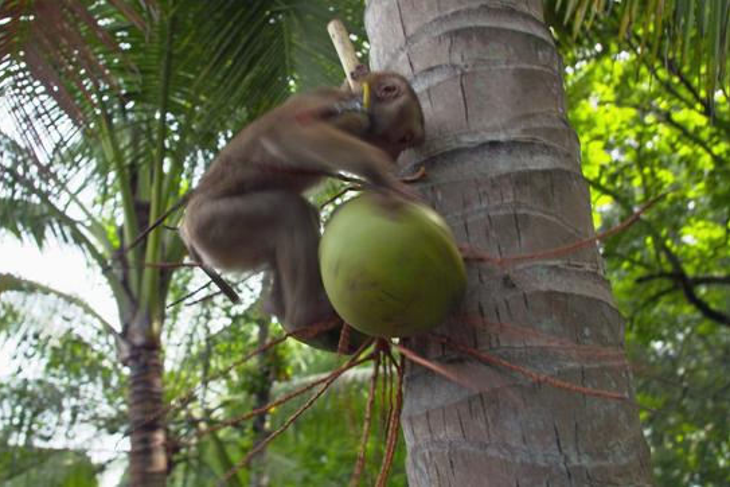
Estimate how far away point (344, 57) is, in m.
2.271
